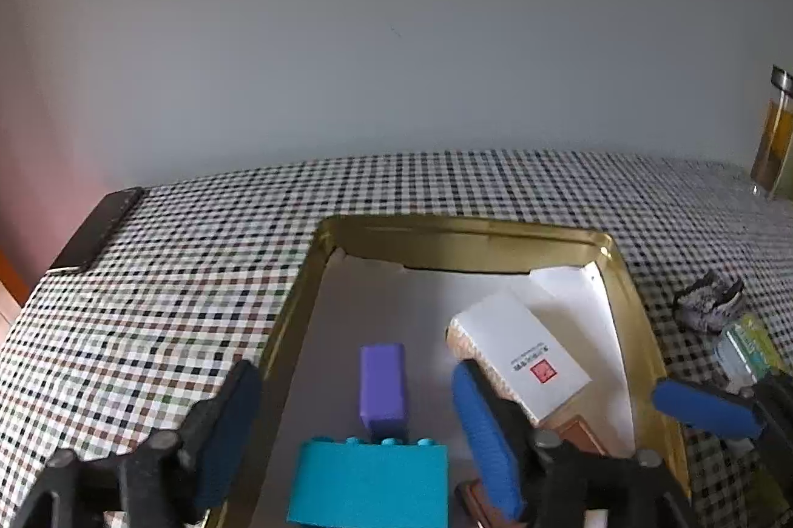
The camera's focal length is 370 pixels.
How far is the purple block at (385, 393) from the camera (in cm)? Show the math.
True size ≈ 2.0 cm
Opposite edges: (358, 395), (405, 392)
Size in the image = √((405 - 358)² + (395 - 392)²) = 47 px
Distance from the camera = focal length · true size / size in the image = 370 · 2.0 / 47 = 15.7 cm
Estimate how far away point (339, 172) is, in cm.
39.2
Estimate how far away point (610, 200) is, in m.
0.311
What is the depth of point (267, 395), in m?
0.166
